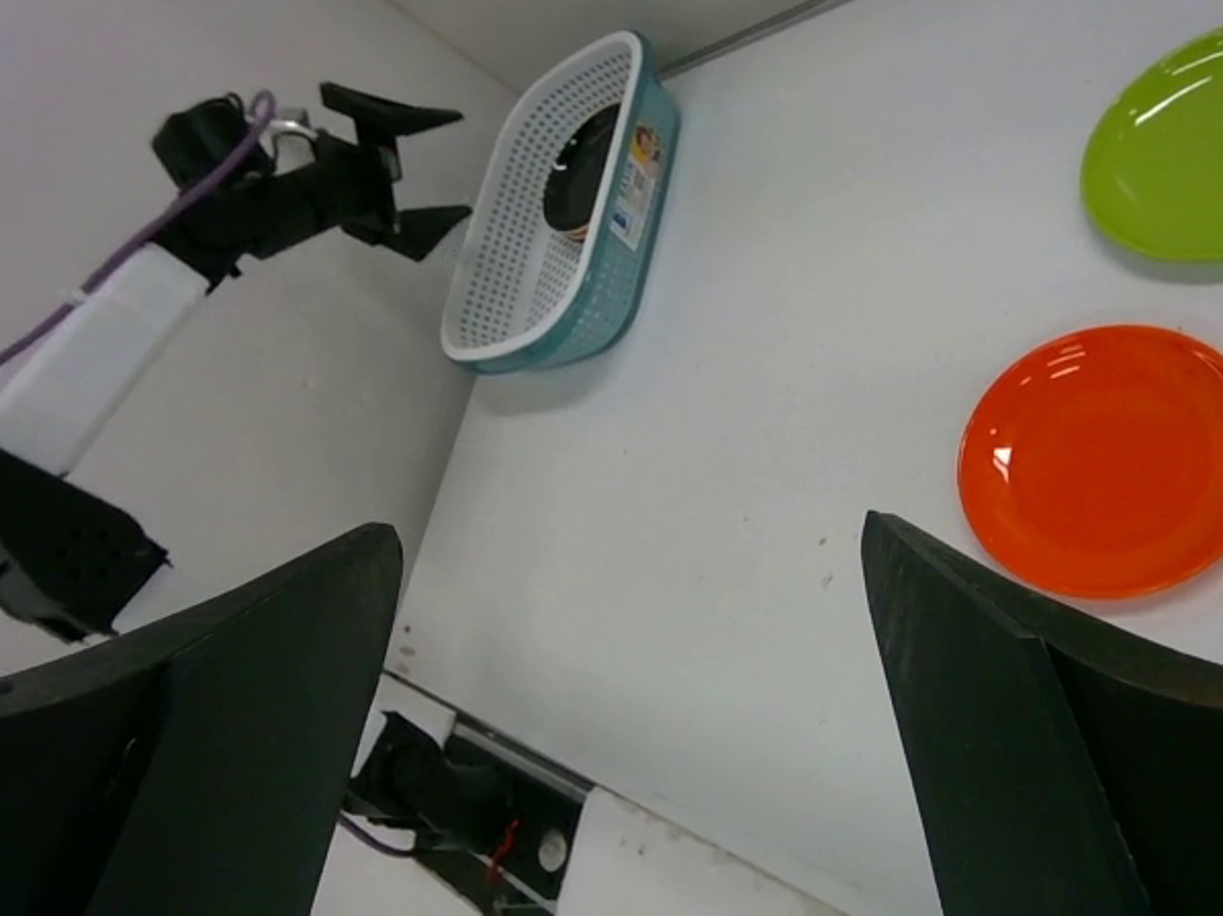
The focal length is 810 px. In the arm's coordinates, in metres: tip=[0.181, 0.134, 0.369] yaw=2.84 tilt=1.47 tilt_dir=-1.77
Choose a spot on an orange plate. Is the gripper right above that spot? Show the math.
Orange plate: pixel (1115, 454)
Spot straight below the gripper: (1169, 762)
Offset right in the image ≈ 0.023 m, after correcting for the viewing angle (in raw pixels, the point is left of the landing spot)
Offset up in the image ≈ 0.146 m
Image right, in the arm's axes = (cos(yaw), sin(yaw)) = (cos(2.84), sin(2.84)) = (-0.955, 0.297)
Image up, in the arm's axes = (-sin(yaw), cos(yaw)) = (-0.297, -0.955)
Move = offset right * image right + offset up * image up = 0.023 * (-0.955, 0.297) + 0.146 * (-0.297, -0.955) = (-0.065, -0.133) m
Target = tip + move = (0.181, 0.134) + (-0.065, -0.133) = (0.116, 0.001) m
Length of the move = sqrt((-0.065)^2 + (-0.133)^2) = 0.148 m
Lined up (within 0.02 m)? 0.148 >= 0.02, so no
